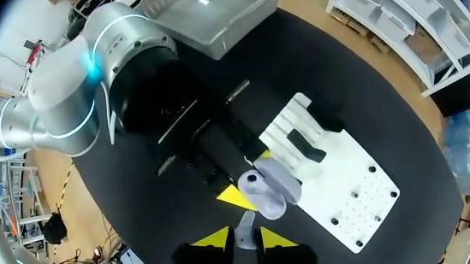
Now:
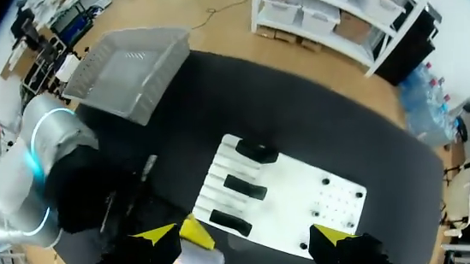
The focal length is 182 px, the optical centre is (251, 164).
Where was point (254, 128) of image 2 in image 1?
[325, 96]
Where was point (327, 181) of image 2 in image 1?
[373, 169]
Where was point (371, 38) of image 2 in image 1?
[437, 62]
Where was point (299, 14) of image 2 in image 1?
[376, 11]
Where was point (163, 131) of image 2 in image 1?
[236, 70]
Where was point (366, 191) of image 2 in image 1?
[399, 194]
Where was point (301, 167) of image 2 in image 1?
[356, 147]
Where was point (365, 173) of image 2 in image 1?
[404, 177]
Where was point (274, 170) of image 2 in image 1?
[333, 140]
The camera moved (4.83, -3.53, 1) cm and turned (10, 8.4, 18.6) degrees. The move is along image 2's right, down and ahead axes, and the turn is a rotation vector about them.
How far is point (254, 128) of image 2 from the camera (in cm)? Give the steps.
Same point in image 1: (325, 96)
Lens distortion: too large to triangulate
Estimated depth ≈ 32.9 cm
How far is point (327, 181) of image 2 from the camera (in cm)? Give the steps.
Same point in image 1: (373, 169)
Lens distortion: too large to triangulate
Estimated depth ≈ 29.9 cm
